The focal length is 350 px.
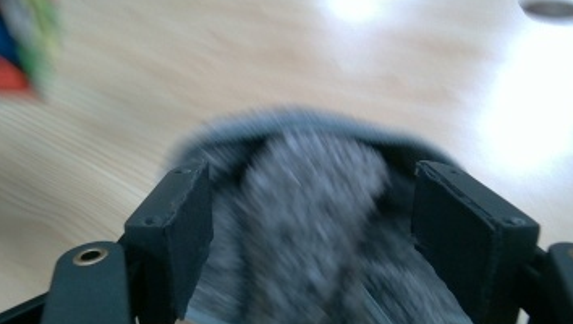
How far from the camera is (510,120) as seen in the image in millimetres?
223

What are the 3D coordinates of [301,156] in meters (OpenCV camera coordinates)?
(0.006, -0.002, 0.137)

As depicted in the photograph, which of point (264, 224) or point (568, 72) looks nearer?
point (264, 224)

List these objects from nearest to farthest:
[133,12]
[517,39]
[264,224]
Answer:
[264,224]
[517,39]
[133,12]

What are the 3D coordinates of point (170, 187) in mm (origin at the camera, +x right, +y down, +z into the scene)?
(-27, 6, 82)

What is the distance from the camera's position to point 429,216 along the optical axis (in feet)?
0.301

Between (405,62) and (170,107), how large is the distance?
7.35 inches

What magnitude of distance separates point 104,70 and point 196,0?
14.9cm

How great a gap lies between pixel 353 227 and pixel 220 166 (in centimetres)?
5.9

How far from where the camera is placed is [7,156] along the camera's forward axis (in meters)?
0.247

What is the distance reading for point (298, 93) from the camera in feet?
0.865

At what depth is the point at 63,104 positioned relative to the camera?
286 millimetres

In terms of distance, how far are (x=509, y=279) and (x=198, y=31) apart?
347 mm

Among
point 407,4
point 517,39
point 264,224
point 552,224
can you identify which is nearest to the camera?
point 264,224

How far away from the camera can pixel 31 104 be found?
0.955ft

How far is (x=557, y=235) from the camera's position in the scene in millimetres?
168

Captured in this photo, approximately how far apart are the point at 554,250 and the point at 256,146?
4.06 inches

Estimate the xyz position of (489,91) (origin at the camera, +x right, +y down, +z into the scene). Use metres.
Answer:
(0.141, -0.049, 0.245)

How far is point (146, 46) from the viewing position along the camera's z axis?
1.119 feet

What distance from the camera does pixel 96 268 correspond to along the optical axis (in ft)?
0.196

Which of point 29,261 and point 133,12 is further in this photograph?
point 133,12

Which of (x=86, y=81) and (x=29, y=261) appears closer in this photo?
(x=29, y=261)

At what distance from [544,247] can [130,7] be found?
0.452m
